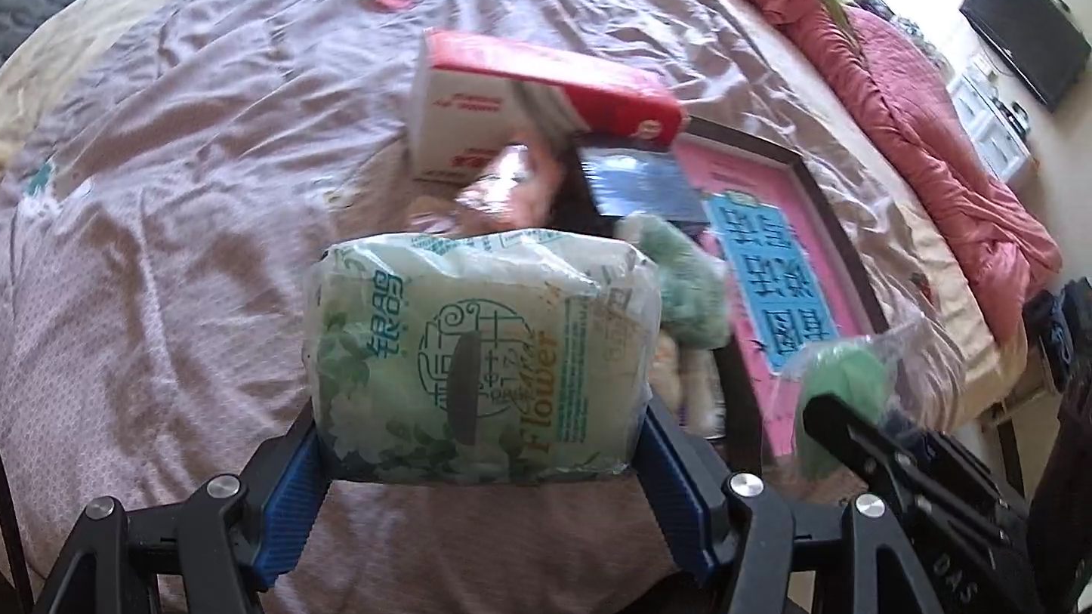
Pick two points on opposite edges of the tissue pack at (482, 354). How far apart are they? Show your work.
True size ≈ 5.3 cm
Edges: (479, 236), (487, 482)
Size in the image = √((487 − 479)² + (482 − 236)²) = 246 px
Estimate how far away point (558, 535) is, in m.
0.20
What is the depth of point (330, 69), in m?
0.33
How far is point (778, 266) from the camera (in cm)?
33.8
